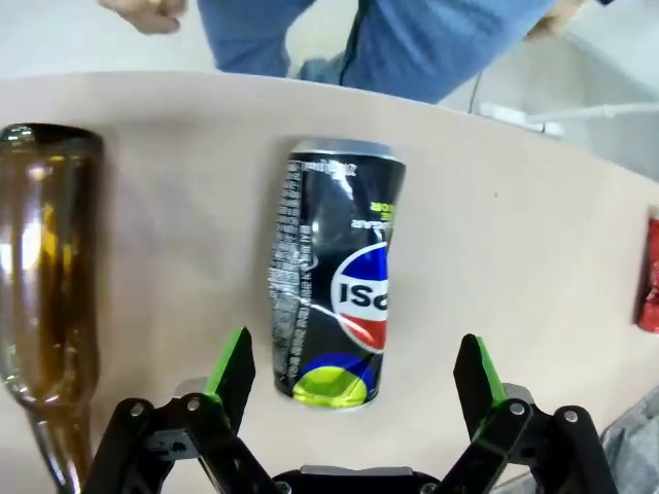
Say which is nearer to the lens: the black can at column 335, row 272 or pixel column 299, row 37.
the black can at column 335, row 272
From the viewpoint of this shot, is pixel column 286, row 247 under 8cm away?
no
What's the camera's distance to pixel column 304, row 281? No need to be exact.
15cm
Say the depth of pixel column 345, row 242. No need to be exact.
14cm
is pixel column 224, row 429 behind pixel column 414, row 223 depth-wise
no
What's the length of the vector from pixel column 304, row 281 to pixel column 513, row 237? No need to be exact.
16cm
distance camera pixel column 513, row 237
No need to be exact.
23cm
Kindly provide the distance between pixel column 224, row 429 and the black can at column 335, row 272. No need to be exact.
8cm
